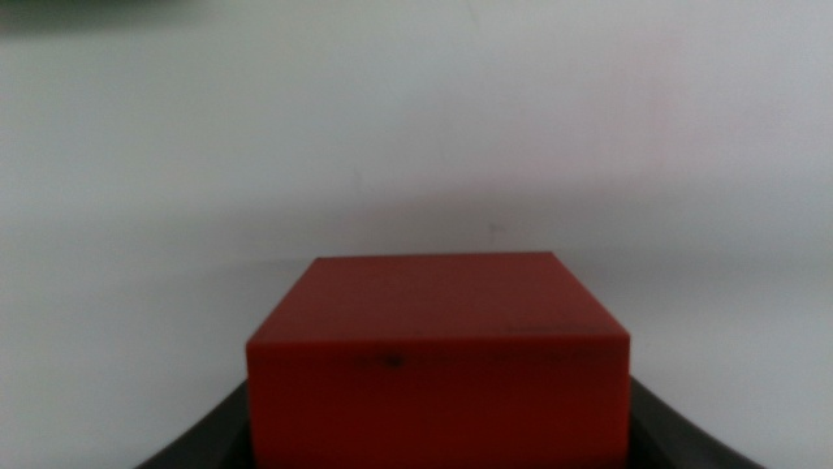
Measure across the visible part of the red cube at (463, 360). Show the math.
Actual size ≈ 5.2 cm
Opposite edges: (247, 360), (629, 360)
Apparent size = 629 - 247 = 382 px
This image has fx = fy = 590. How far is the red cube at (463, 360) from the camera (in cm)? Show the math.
Depth = focal length * actual size / apparent size = 590 * 5.2 / 382 = 8.0 cm
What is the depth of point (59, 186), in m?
0.120
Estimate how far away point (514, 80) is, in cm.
11.5
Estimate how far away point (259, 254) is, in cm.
12.3
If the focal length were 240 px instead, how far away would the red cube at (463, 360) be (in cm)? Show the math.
Depth = focal length * actual size / apparent size = 240 * 5.2 / 382 = 3.3 cm
